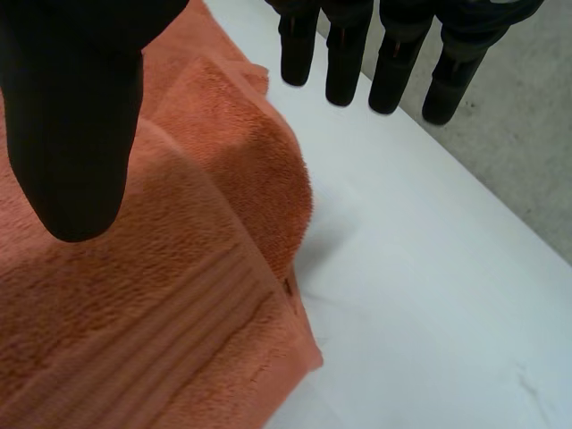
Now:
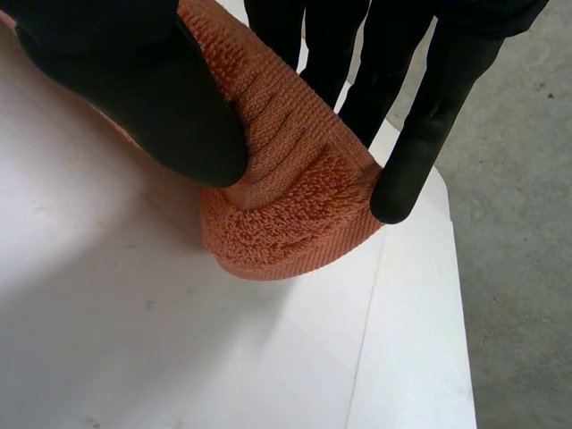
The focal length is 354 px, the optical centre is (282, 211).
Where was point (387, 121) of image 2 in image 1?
[562, 258]
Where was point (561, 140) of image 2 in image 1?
out of view
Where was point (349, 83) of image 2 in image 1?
[514, 213]
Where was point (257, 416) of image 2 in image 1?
out of view
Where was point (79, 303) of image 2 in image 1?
out of view
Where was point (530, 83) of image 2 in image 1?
out of view
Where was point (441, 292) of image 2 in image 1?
out of view
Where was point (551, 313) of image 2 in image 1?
out of view
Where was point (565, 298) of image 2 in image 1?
out of view
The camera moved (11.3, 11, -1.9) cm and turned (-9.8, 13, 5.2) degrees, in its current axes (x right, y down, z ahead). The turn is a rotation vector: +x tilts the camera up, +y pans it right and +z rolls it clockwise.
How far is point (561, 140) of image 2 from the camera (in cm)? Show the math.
In image 1: out of view, so can't triangulate
Depth: about 59.6 cm
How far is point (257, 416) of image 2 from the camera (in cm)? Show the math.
In image 1: out of view, so can't triangulate
Depth: about 17.4 cm
